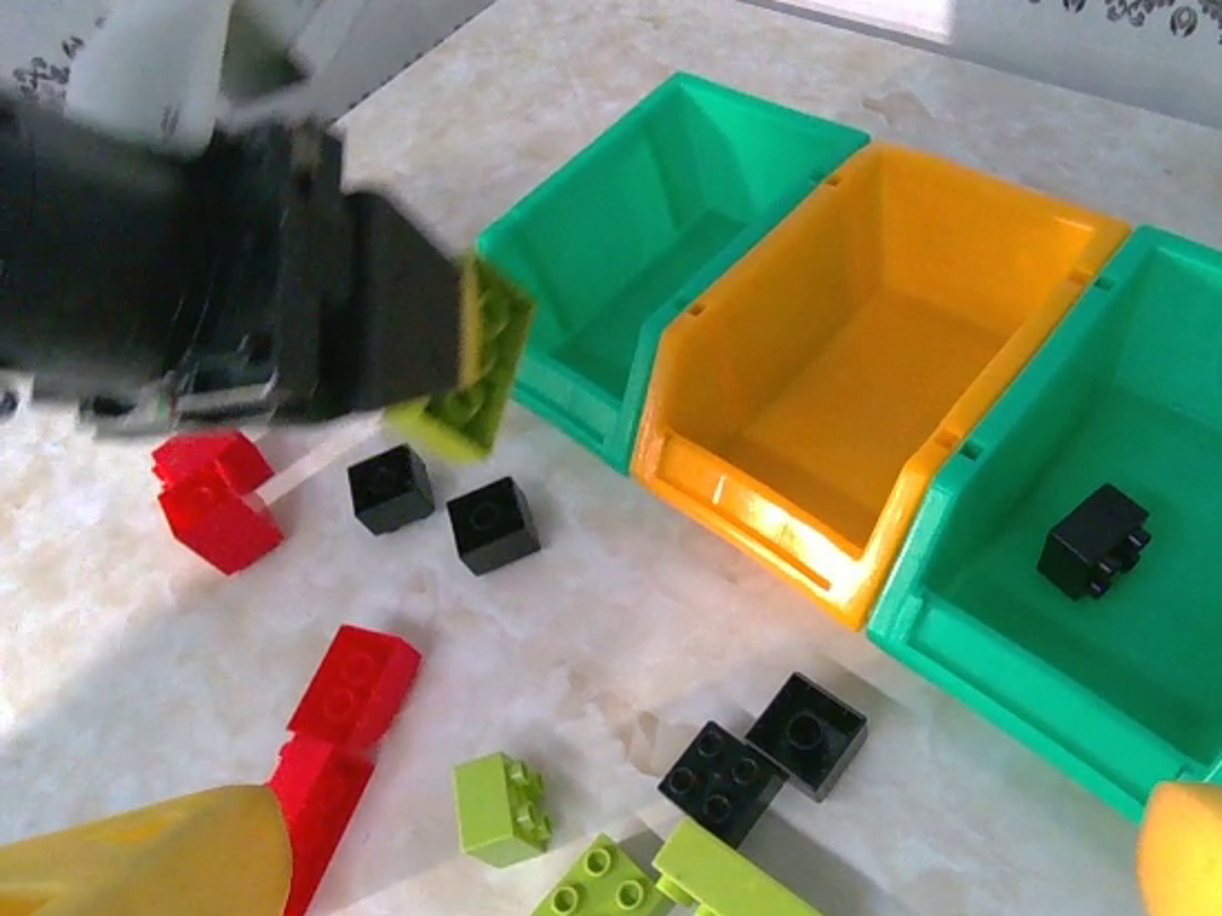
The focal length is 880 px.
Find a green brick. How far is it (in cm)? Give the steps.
Position in the image: (504, 828)
Opposite edges: (495, 753), (508, 863)
Apparent size = √((508 - 495)² + (863 - 753)²) = 111 px
Actual size ≈ 4.0 cm
Depth = focal length × actual size / apparent size = 880 × 4.0 / 111 = 31.7 cm
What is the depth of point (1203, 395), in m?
0.352
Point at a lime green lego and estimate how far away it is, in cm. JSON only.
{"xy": [604, 910], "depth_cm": 29.2}
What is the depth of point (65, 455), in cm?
49.6
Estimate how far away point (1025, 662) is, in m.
0.281
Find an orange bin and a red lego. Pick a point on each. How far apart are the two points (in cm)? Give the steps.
Orange bin: at (821, 380), depth ≈ 41.3 cm
Red lego: at (358, 690), depth ≈ 35.1 cm
Difference across the image ≈ 23.6 cm
Depth difference = 41.3 - 35.1 = 6.2 cm
Straight-line distance = √(difference across the image² + depth difference²) = √(23.6² + 6.2²) = 24.4 cm
